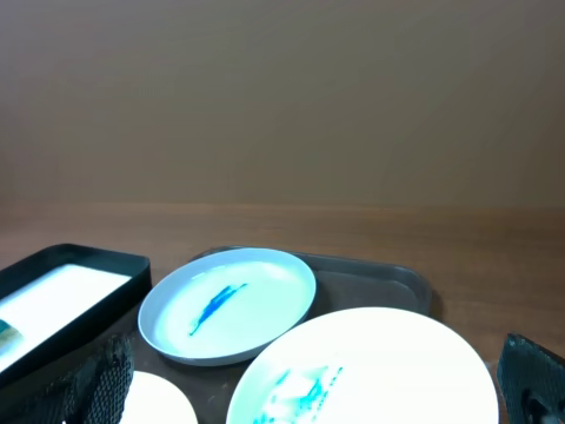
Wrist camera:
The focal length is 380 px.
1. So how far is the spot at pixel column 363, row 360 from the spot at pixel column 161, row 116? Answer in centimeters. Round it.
54 centimeters
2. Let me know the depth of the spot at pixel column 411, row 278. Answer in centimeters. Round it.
41 centimeters
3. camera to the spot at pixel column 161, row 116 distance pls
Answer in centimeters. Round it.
68 centimeters
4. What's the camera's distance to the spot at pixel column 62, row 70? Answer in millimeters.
704 millimeters
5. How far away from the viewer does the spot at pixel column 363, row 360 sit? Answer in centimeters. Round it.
31 centimeters
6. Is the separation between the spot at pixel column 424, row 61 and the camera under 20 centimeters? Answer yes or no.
no
